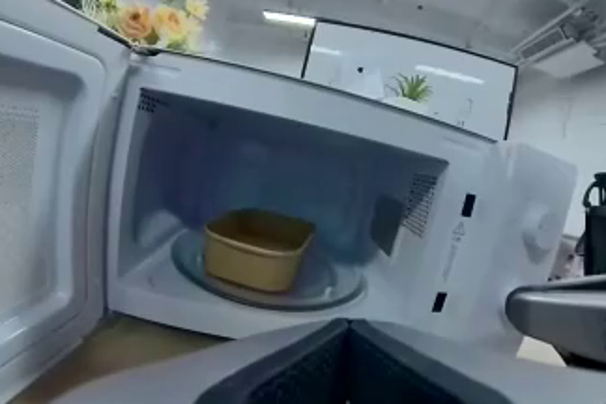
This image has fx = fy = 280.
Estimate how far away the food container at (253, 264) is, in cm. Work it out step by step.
Actual size ≈ 9.8 cm
Edges: (205, 235), (299, 260)
Size in the image = √((299 - 205)² + (260 - 235)²) = 97 px
Distance = focal length · actual size / size in the image = 280 · 9.8 / 97 = 28.3 cm
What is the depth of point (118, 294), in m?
0.21
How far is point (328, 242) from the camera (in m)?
0.49
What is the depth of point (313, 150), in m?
0.48
